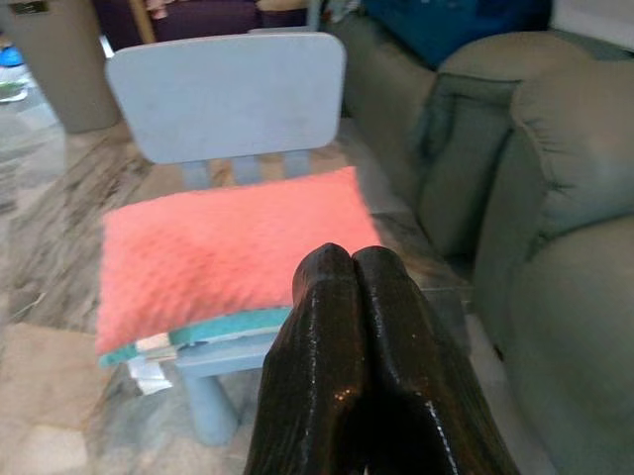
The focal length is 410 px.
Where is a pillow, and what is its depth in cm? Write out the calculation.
Pixel: (224, 246)
Opposite edges: (100, 284), (368, 213)
Size in pixels = √((368 − 100)² + (284 − 213)²) = 277 px
True size ≈ 41.0 cm
Distance from the camera = focal length × true size / size in pixels = 410 × 41.0 / 277 = 60.7 cm
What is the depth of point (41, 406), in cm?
87.7
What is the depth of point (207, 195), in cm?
65.1
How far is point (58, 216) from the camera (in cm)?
131.1
